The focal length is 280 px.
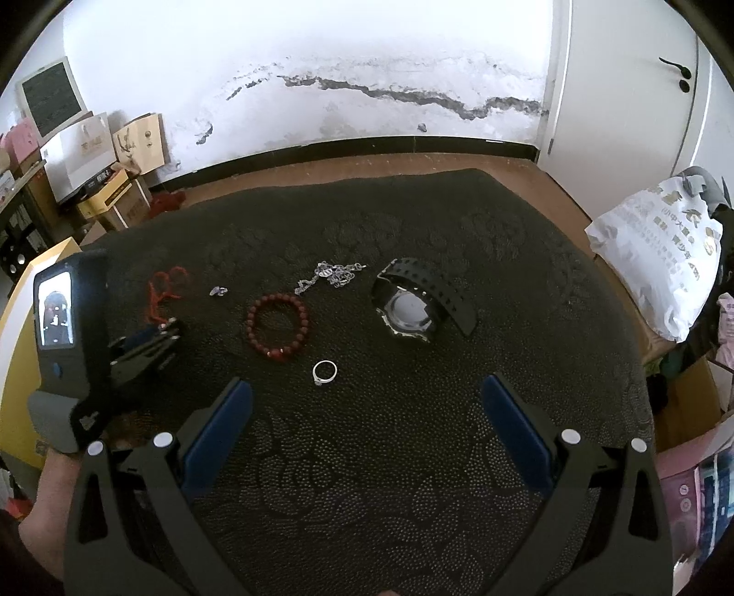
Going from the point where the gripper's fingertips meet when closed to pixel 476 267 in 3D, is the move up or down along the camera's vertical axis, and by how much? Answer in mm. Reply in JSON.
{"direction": "up", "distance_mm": 71}

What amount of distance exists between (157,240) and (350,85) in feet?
4.147

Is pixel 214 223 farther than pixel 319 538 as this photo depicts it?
Yes

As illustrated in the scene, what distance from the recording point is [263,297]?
258 millimetres

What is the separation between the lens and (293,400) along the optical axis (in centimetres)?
20.1

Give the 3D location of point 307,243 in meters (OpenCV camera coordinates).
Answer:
(-0.069, -0.065, 0.310)

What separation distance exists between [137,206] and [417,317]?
1.655 meters

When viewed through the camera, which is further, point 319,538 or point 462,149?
point 462,149

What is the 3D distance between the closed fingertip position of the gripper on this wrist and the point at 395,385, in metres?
0.084

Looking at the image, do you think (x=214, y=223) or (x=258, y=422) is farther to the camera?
(x=214, y=223)

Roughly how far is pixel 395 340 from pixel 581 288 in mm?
227

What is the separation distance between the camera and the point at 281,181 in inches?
51.36

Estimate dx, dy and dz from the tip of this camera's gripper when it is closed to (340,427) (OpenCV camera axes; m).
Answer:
(-0.022, 0.055, 0.059)

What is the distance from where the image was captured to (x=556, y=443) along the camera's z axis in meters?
0.061

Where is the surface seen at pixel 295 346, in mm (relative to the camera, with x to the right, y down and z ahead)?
(-60, 37, 224)

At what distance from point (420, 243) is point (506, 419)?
24.1 cm

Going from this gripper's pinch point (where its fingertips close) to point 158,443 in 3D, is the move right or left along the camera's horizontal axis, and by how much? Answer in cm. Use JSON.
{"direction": "left", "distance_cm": 6.3}

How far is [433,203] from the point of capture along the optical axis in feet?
1.149

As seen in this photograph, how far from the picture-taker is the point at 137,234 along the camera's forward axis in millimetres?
374

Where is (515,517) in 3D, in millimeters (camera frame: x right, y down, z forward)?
(103, 153, 133)

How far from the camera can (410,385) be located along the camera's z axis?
20.5cm

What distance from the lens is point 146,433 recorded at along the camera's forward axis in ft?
0.576

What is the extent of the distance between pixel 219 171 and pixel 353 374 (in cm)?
166.3

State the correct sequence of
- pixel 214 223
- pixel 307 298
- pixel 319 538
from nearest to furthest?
pixel 319 538 < pixel 307 298 < pixel 214 223

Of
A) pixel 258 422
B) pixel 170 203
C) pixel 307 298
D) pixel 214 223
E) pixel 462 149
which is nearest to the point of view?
pixel 258 422

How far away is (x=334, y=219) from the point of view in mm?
335

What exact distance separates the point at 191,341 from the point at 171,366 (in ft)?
0.110
